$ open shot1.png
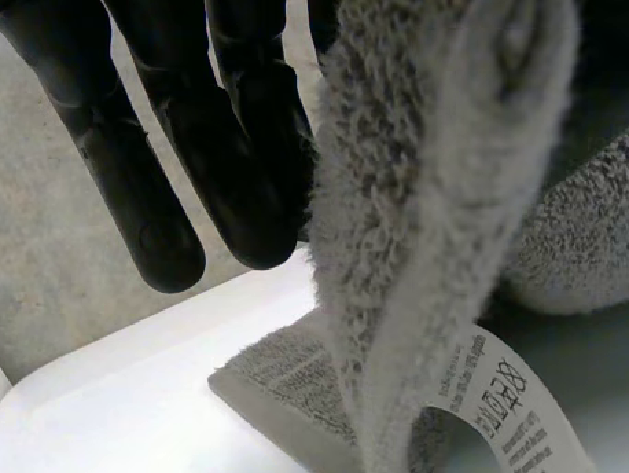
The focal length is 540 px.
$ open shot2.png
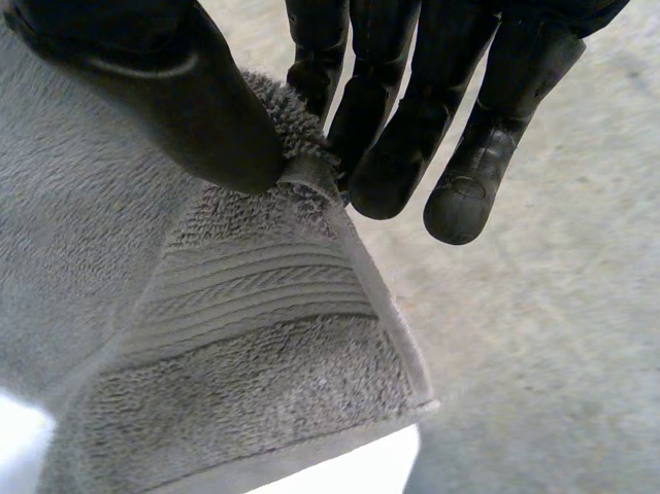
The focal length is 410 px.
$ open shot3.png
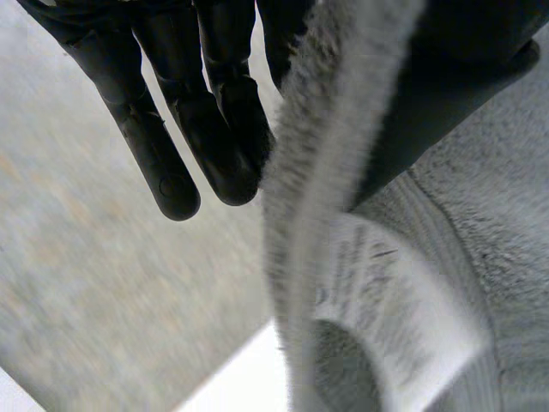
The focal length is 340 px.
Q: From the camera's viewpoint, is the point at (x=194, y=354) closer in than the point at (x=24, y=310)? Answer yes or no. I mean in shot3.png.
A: No
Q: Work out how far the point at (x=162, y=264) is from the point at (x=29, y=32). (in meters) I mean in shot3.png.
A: 0.503 meters
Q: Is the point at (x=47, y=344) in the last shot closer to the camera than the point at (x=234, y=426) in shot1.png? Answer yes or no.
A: No
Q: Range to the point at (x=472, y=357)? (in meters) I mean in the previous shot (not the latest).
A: 0.693 meters
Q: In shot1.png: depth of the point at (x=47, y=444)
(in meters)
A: 0.401 meters
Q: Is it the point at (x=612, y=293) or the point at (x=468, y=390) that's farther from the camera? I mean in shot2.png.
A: The point at (x=468, y=390)
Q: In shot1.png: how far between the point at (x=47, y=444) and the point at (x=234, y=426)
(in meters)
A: 0.187 meters
